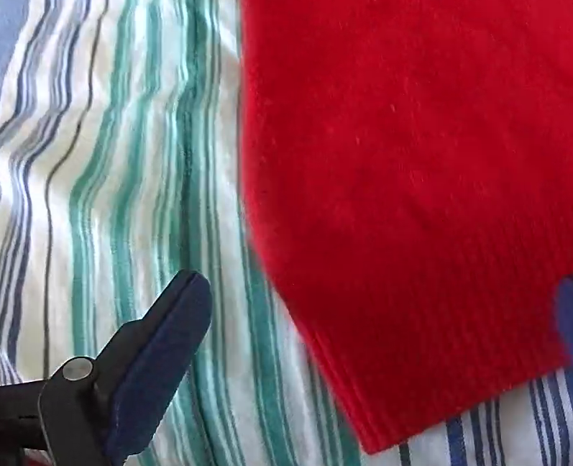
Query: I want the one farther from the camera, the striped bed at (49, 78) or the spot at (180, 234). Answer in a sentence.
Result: The striped bed at (49, 78) is the more distant one.
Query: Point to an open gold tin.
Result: I can't find the open gold tin in this picture.
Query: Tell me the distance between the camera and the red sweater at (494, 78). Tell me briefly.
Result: Roughly 13.9 cm.
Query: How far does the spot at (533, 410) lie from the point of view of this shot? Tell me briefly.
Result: 10.9 cm or so.
